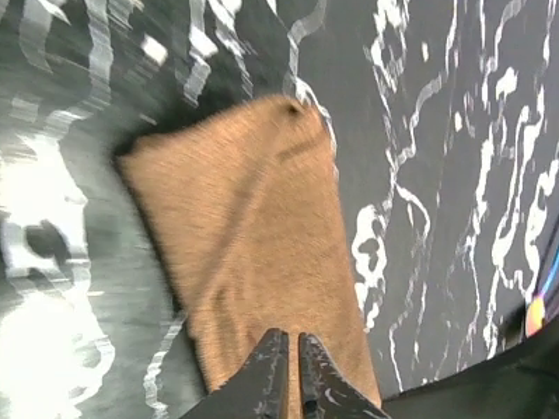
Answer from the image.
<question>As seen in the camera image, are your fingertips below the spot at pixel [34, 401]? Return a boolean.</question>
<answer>false</answer>
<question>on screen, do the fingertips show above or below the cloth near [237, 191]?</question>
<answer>below</answer>
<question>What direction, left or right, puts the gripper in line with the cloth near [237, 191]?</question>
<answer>left</answer>
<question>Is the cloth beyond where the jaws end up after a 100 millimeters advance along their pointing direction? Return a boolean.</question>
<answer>false</answer>
